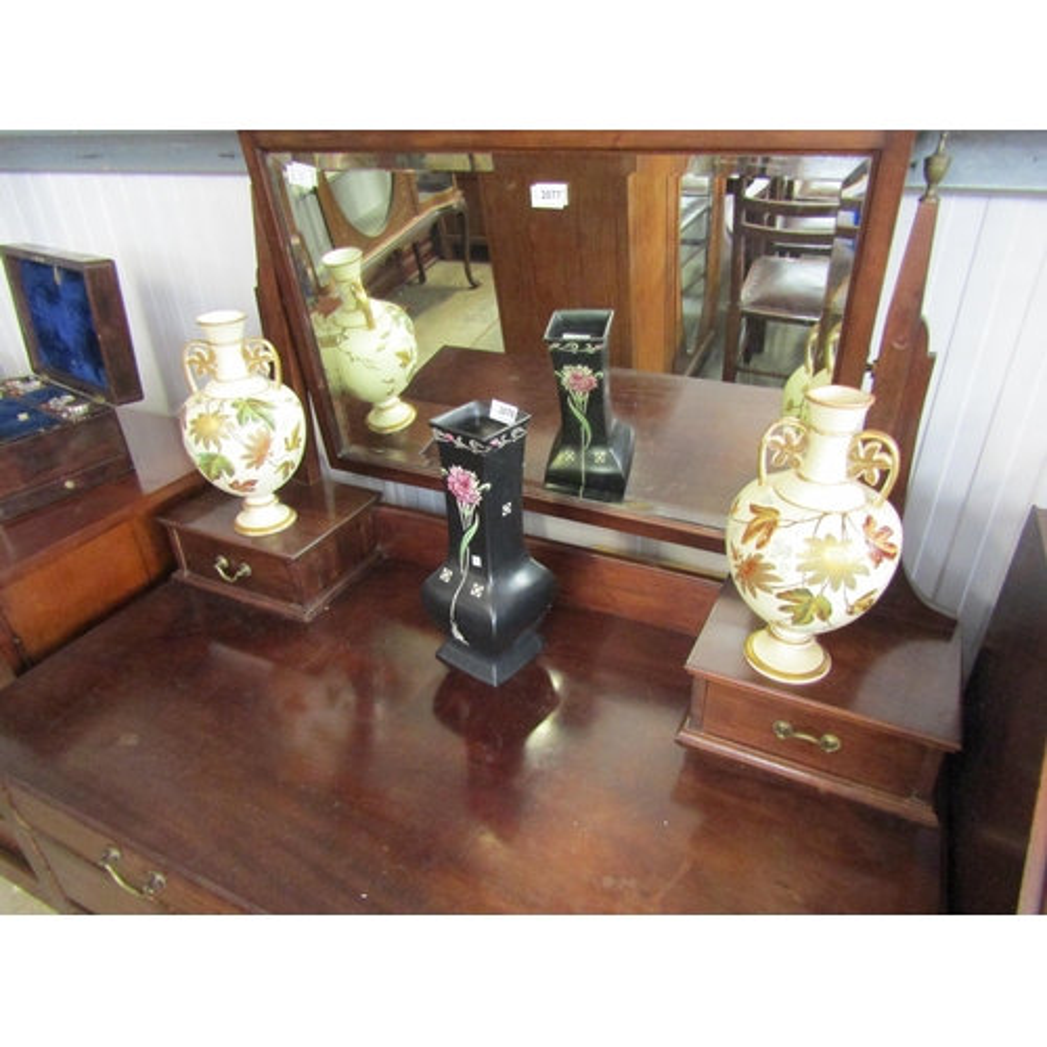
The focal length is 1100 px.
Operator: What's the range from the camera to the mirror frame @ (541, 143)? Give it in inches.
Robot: 42.1
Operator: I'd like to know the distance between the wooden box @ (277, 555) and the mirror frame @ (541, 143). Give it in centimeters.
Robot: 56.2
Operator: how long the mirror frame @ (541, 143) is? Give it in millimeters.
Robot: 630
